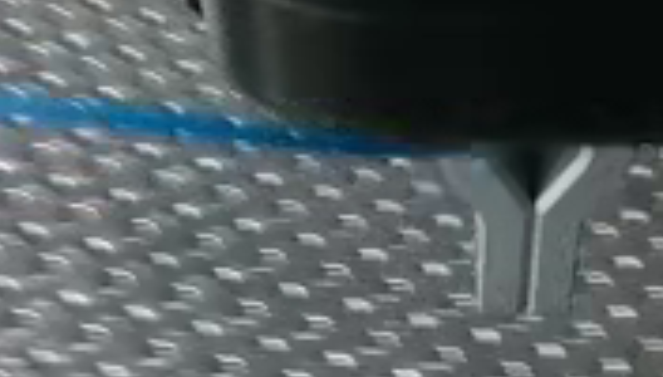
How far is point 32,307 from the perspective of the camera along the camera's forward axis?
13.35 inches

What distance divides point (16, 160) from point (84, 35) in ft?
0.196

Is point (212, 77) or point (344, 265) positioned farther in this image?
point (212, 77)

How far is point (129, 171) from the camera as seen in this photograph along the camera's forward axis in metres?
0.373

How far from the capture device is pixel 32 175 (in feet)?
1.209

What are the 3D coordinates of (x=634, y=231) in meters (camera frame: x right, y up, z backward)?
(0.099, -0.014, -0.366)

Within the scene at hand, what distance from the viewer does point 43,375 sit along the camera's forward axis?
32.6 centimetres

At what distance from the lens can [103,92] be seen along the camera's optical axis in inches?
15.49

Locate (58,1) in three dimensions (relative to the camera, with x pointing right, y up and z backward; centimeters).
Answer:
(-9.6, 6.6, -41.9)

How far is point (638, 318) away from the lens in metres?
0.344

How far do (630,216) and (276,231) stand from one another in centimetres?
11.6

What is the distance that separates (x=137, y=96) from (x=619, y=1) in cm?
32.4

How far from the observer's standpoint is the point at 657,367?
33.3 cm

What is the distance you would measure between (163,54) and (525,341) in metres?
0.163

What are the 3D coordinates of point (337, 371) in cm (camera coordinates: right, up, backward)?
(0.2, -5.3, -32.9)

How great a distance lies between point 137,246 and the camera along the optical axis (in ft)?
1.162

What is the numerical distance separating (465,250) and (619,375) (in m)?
0.062

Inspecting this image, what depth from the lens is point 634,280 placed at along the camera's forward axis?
35.3 centimetres

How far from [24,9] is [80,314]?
5.16 inches
